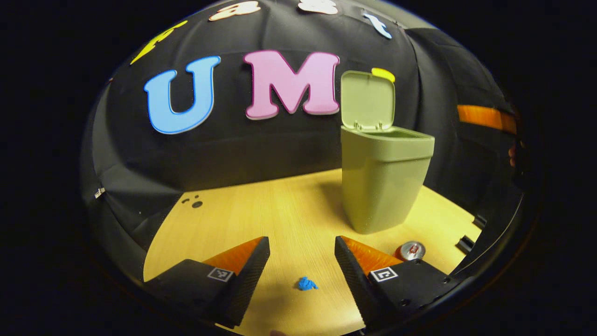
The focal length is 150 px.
So how far away from us is the surface at (280, 88) in this picture in cm? Just the number. Answer: 43.0
So how far away from us is the surface at (184, 149) in this picture in cm? Just the number. Answer: 44.2
So how far away from us is the surface at (333, 185) in this picture in cm? Just the number. Answer: 60.9
So how far away from us is the surface at (293, 162) in this picture in cm? Just the number. Answer: 62.1
So how far away from us is the surface at (407, 137) in this picture in cm? Just the number. Answer: 33.1
So how far away from us is the surface at (251, 170) in this picture in cm? Just the number. Answer: 59.1
Any idea how far the surface at (407, 137) is from the surface at (293, 162) in cm? Just the number. Answer: 44.7
